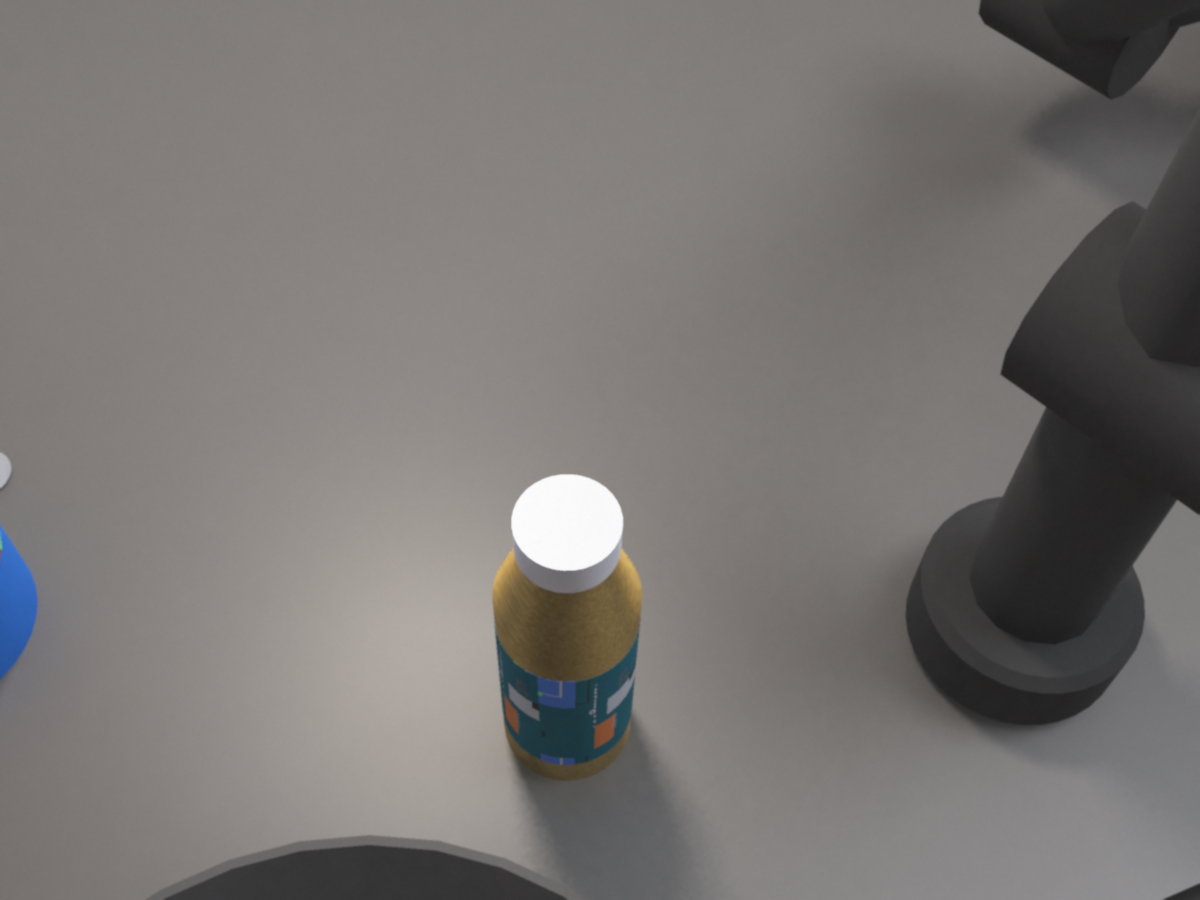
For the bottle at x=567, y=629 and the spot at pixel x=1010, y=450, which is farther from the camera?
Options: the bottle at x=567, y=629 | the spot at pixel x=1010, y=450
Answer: the spot at pixel x=1010, y=450
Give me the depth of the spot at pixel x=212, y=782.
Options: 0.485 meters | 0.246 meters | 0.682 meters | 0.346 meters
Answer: 0.485 meters
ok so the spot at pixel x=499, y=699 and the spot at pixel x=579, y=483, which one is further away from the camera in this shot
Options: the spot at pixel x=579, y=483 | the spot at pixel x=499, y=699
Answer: the spot at pixel x=499, y=699
